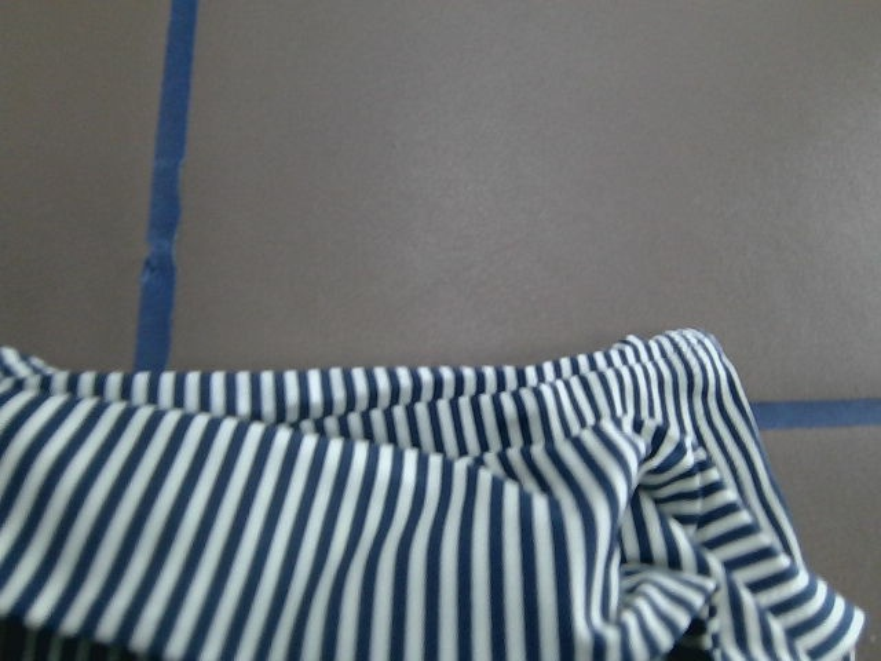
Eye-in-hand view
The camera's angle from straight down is 27°.
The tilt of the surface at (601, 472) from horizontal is 27°.
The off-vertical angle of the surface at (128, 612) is 84°.
